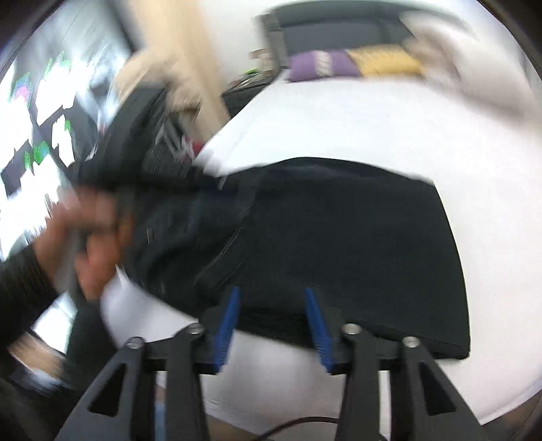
in the picture how much farther away the purple folded cloth at (322, 66) is than point (314, 144)
Reply in plain English.
Answer:
Around 0.445 m, I think.
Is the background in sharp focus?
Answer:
No, the background is blurry.
Which sits closer to the camera, point (303, 409) or point (370, 92), in this frame? Reply in plain English.
Answer:
Pretty sure it's point (303, 409).
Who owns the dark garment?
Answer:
Can't tell from the photo
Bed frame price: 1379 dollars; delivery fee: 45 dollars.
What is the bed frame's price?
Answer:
The bed frame's price is 1379 dollars.
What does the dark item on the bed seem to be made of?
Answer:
Soft fabric
